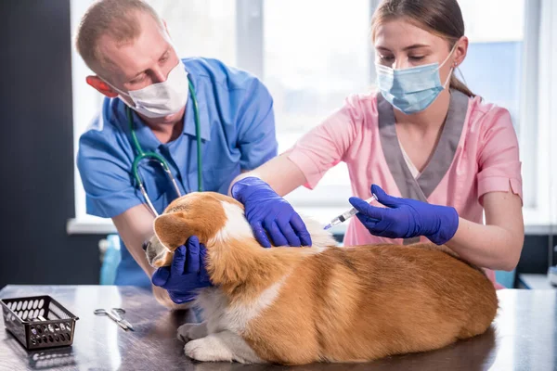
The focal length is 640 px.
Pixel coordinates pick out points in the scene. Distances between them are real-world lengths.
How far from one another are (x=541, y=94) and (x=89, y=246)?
254cm

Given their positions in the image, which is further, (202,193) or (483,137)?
(483,137)

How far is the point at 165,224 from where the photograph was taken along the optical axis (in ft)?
4.00

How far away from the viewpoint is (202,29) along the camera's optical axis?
3512mm

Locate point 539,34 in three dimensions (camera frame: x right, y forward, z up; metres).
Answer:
(1.37, 3.38, 0.79)

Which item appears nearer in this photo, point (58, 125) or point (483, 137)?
point (483, 137)

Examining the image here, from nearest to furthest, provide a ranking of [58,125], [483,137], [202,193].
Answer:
[202,193] < [483,137] < [58,125]

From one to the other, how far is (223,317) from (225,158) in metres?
0.78

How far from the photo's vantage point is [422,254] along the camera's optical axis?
1473mm

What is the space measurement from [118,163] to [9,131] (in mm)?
1772

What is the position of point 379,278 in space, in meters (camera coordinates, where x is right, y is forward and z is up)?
(0.22, 1.38, -0.20)

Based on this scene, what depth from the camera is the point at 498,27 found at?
11.2 feet

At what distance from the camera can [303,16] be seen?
353 centimetres

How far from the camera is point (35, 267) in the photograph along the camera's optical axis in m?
3.53

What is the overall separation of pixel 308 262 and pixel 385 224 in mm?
204

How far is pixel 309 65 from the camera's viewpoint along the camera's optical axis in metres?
3.57

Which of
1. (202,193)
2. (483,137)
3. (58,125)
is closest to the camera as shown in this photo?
(202,193)

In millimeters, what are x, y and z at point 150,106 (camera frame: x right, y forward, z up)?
(-369, 1863, 229)

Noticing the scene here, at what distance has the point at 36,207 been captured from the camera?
348 cm

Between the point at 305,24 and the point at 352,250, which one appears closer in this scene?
the point at 352,250

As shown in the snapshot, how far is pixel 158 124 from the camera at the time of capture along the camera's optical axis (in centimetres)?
202

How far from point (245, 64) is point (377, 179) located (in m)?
1.85

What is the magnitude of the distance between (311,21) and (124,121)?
1.84m
